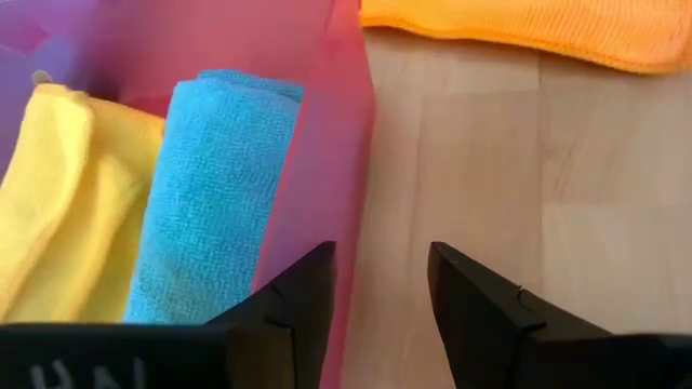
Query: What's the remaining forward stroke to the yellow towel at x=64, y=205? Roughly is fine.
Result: 2 cm
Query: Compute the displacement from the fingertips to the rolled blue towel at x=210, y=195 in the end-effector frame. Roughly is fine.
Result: left by 6 cm, up by 1 cm, forward by 2 cm
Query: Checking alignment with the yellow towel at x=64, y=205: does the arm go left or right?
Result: left
